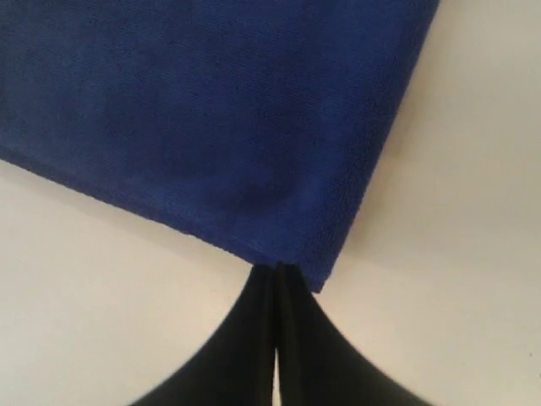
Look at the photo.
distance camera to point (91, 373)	19.5 cm
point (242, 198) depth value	16.8 cm
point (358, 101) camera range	15.5 cm
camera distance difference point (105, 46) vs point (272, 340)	9.2 cm
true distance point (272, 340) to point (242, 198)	8.9 cm
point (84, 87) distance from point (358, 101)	11.5 cm
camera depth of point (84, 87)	17.8 cm
